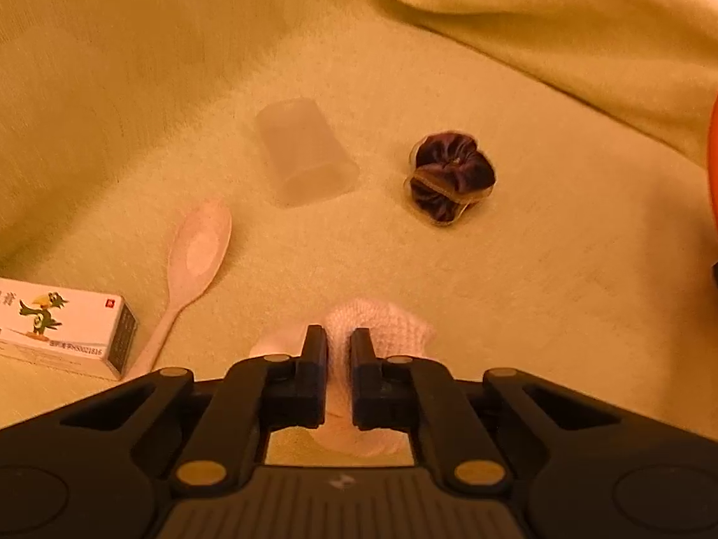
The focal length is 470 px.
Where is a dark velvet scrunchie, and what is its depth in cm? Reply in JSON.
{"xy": [450, 182], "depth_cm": 28.8}
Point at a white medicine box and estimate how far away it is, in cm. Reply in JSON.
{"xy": [43, 323], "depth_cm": 20.9}
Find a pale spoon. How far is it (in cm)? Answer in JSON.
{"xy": [199, 262], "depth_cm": 26.2}
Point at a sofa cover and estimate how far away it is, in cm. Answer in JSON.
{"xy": [100, 39], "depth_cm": 24.1}
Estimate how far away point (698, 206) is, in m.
0.35
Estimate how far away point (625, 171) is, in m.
0.36
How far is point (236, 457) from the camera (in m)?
0.06
